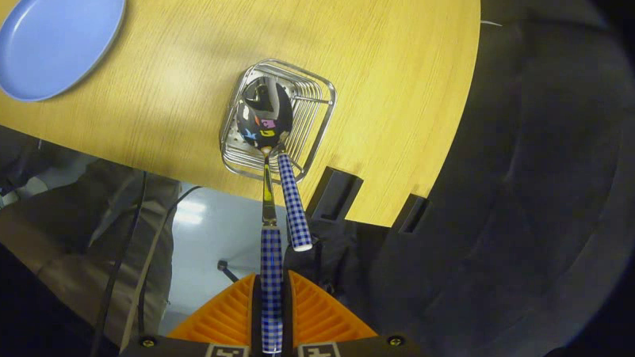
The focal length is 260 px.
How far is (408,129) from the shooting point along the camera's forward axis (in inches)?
13.97

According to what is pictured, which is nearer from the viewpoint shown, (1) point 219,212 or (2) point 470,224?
(2) point 470,224

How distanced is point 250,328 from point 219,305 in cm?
2.3

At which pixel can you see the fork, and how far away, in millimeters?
(293, 200), 173 millimeters

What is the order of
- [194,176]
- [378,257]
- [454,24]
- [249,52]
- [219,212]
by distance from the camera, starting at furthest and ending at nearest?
[219,212] → [378,257] → [454,24] → [194,176] → [249,52]

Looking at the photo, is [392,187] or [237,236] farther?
[237,236]

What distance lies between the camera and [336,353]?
0.064 m

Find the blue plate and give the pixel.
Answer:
(59, 32)

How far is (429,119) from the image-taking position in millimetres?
362

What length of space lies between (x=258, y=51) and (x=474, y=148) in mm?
574

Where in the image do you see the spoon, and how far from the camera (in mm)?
(269,236), 139 mm

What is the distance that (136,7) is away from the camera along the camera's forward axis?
0.173 metres

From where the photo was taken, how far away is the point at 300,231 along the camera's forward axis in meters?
0.164

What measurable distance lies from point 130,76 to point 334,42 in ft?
0.788

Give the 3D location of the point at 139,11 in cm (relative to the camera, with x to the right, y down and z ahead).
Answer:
(-18.5, -21.7, 17.7)

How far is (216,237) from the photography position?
1.060 metres

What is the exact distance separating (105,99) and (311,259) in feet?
3.520

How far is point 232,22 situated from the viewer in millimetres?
226

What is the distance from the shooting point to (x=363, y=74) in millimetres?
302

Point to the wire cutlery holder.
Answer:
[307,115]

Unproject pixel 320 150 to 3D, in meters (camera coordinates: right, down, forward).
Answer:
(0.005, -0.040, 0.320)
